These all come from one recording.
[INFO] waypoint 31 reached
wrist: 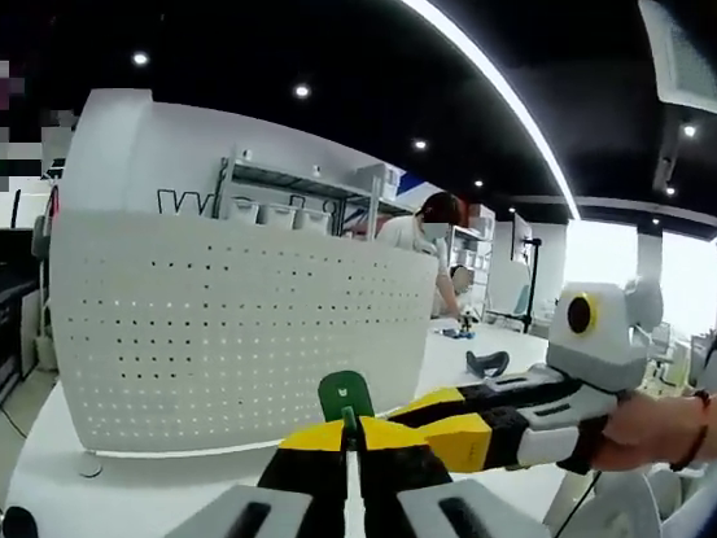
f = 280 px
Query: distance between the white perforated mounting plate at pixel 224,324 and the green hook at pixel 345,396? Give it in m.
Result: I get 0.282 m.
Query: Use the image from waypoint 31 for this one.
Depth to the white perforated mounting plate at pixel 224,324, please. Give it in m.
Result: Somewhere near 0.341 m.
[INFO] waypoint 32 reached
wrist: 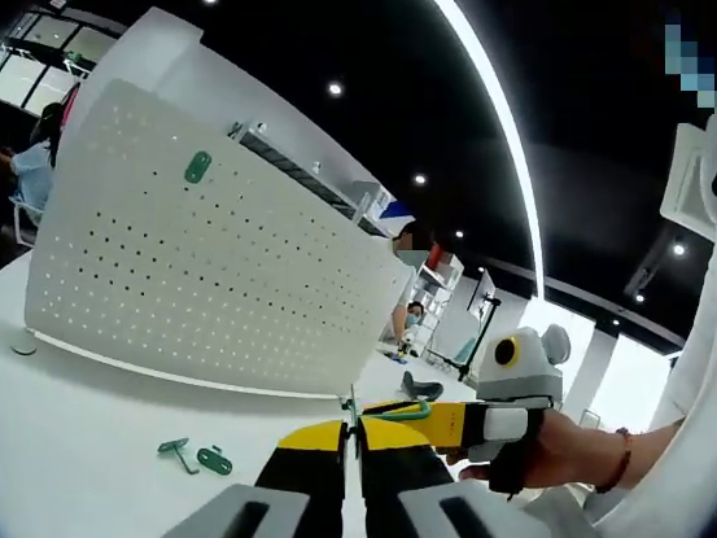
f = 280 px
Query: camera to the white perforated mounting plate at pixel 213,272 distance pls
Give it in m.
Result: About 0.358 m from the camera.
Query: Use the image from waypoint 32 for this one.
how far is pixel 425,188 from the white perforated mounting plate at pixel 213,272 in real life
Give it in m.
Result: Roughly 4.084 m.
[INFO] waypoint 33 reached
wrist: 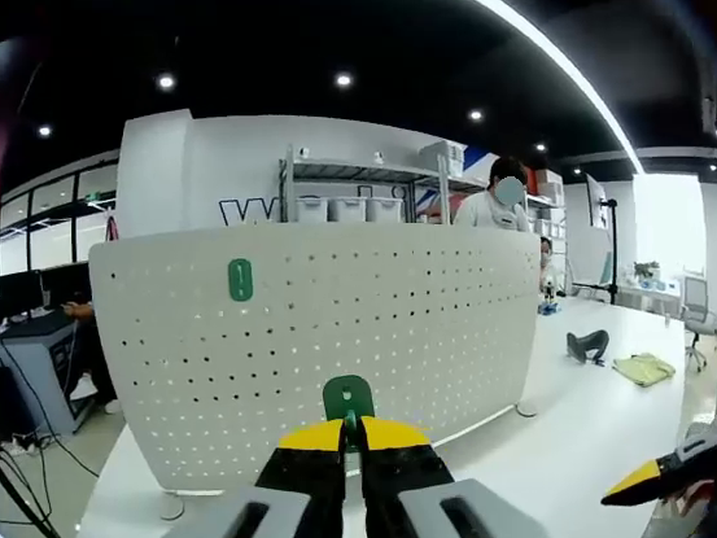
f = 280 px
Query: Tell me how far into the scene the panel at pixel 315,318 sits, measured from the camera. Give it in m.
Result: That's 0.303 m.
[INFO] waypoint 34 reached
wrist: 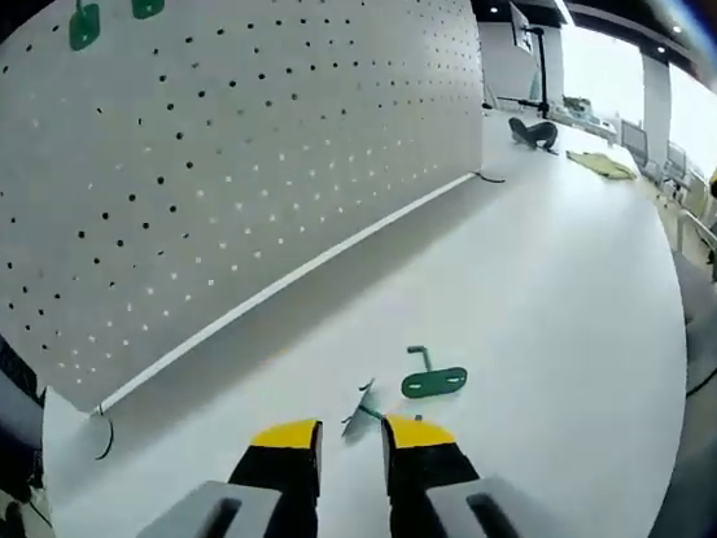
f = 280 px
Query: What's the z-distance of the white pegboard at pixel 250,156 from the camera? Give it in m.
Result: Its depth is about 0.203 m.
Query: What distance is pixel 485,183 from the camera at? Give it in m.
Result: Looks like 0.435 m.
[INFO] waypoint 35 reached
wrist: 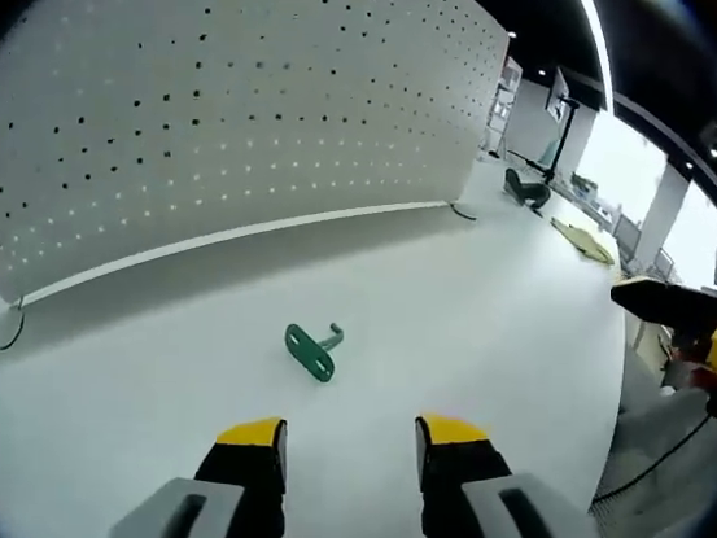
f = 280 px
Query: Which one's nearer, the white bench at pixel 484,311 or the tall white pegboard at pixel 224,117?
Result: The tall white pegboard is closest.
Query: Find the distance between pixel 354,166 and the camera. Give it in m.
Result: 0.313 m, roughly.
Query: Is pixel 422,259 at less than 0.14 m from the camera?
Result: No.
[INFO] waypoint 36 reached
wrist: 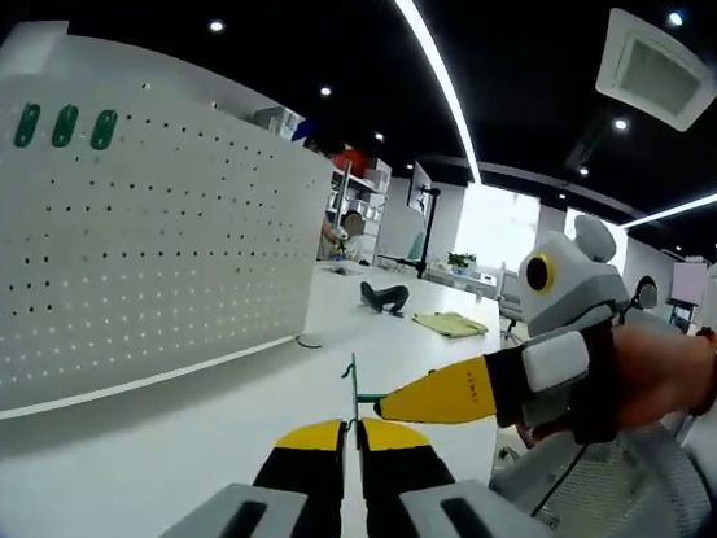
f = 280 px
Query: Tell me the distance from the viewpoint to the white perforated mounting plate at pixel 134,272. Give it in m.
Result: It's 0.240 m away.
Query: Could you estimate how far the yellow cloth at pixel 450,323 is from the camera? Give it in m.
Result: Estimated at 0.871 m.
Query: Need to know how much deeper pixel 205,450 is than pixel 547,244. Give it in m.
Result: Depth difference is 0.056 m.
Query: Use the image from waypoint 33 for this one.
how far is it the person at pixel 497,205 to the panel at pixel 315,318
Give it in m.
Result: The distance is about 1.575 m.
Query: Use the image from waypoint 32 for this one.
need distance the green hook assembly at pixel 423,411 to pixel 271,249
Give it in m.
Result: Around 0.348 m, point to point.
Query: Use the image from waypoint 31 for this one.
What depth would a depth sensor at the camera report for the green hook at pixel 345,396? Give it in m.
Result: Looks like 0.123 m.
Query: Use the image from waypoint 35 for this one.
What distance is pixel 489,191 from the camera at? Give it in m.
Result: Close to 0.706 m.
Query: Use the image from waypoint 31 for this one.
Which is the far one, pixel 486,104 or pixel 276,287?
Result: Pixel 486,104 sits farther back.
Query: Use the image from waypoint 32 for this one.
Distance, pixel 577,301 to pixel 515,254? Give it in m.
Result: Somewhere around 1.842 m.
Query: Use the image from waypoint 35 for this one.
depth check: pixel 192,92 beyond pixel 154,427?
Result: Yes.
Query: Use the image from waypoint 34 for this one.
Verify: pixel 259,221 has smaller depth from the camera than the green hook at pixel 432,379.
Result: No.
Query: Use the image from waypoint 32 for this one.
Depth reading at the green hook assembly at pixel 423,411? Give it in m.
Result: Close to 0.130 m.
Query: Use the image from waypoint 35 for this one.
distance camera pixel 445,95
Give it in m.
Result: Roughly 0.317 m.
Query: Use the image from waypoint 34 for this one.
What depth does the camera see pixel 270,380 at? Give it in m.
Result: The depth is 0.193 m.
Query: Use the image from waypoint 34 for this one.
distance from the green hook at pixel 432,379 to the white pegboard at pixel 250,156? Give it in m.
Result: Looks like 0.217 m.
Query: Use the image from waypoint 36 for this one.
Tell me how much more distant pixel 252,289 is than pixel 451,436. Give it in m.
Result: I'd say 0.107 m.
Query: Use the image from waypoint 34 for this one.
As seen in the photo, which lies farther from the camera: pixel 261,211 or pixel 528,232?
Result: That would be pixel 528,232.
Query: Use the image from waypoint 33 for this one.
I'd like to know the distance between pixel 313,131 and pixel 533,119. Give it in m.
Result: Around 3.098 m.
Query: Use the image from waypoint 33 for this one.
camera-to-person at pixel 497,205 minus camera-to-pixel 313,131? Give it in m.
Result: That's about -1.173 m.
